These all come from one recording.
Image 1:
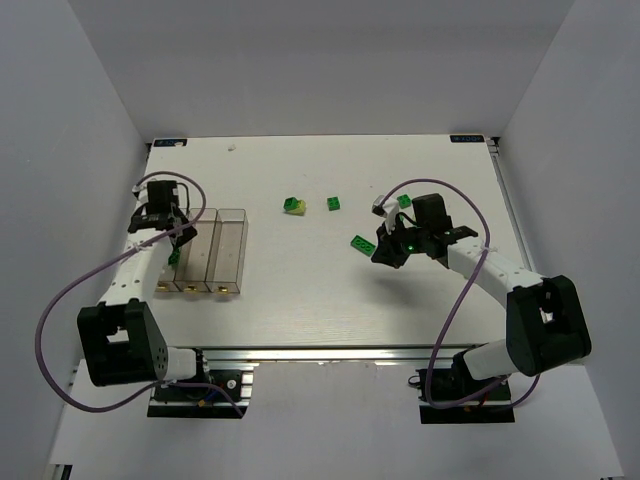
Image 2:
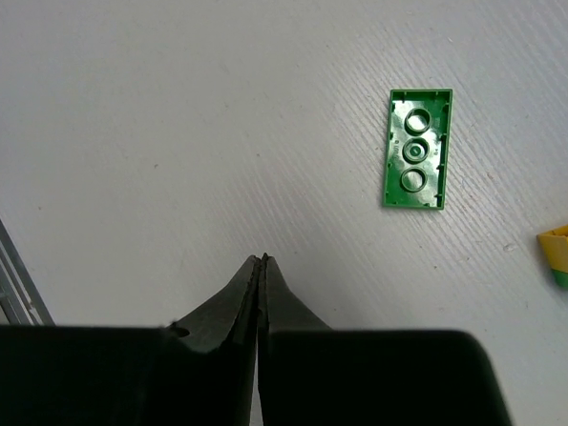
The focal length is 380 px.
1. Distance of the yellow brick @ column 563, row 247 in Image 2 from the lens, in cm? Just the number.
17.5
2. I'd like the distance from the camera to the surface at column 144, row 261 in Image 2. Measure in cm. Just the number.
25.3
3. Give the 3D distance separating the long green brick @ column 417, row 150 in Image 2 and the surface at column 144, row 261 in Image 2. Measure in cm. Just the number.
18.8
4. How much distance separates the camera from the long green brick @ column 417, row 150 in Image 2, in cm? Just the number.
20.9
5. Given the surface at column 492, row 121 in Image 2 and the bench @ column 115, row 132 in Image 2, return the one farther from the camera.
bench @ column 115, row 132 in Image 2
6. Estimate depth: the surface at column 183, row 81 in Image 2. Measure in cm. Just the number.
24.8
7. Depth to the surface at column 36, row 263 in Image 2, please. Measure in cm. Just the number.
27.5
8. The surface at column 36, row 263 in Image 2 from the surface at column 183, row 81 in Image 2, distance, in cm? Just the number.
17.6
